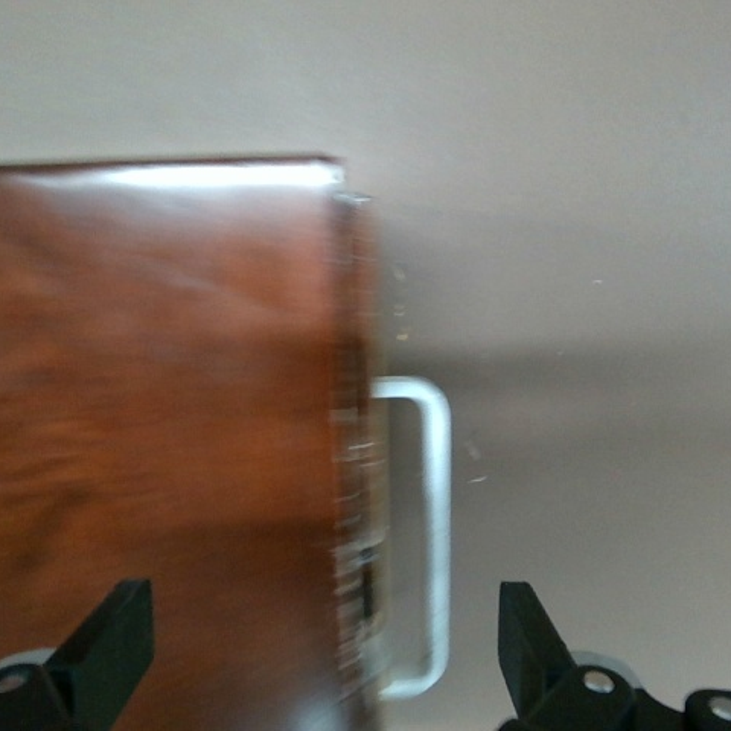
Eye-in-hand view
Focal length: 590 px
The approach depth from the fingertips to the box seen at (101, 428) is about 5 centimetres.
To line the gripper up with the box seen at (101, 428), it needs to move 9 centimetres left.
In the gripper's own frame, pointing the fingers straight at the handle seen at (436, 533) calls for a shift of 7 centimetres right and 9 centimetres down.
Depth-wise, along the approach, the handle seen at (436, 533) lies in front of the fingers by 28 centimetres.
